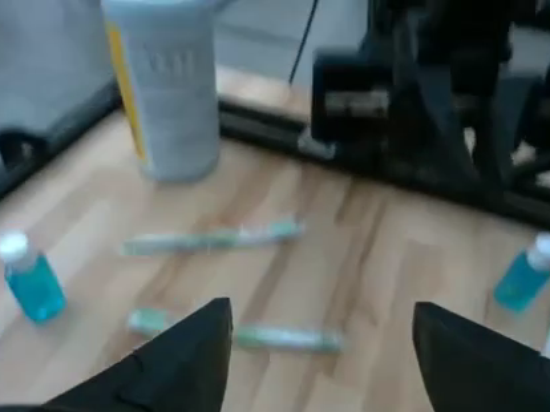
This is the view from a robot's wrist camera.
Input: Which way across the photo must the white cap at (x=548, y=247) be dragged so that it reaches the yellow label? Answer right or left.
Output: left
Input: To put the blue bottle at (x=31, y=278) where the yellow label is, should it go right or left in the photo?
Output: right
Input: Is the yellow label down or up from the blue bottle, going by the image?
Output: up
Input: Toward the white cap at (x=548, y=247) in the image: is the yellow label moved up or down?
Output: down
